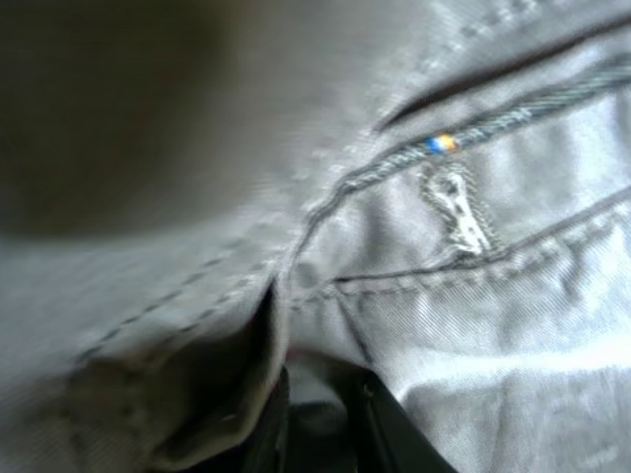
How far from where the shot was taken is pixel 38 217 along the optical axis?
0.099 metres

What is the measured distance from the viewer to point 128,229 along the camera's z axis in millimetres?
103

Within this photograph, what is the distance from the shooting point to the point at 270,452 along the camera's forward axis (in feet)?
0.194

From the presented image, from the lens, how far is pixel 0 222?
0.320ft

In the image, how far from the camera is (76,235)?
0.332ft
